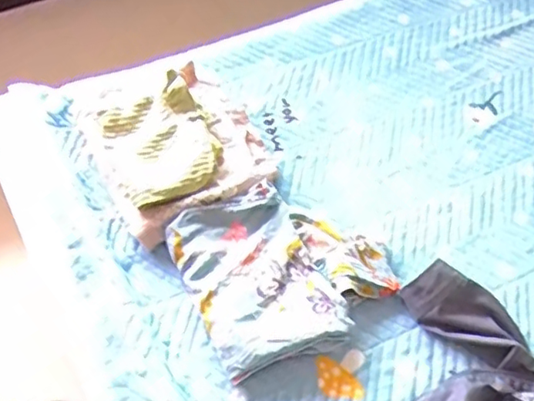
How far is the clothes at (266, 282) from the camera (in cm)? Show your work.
Edges: (204, 329), (379, 245)
Actual size ≈ 29.0 cm
Apparent size = sqrt((379 - 204)^2 + (329 - 245)^2) = 194 px
Focal length ≈ 600 px
Depth = focal length * actual size / apparent size = 600 * 29.0 / 194 = 89.7 cm
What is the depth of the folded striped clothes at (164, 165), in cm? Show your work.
Edges: (106, 187), (243, 109)
Actual size ≈ 25.3 cm
Apparent size = sqrt((243 - 106)^2 + (187 - 109)^2) = 158 px
Depth = focal length * actual size / apparent size = 600 * 25.3 / 158 = 96.1 cm
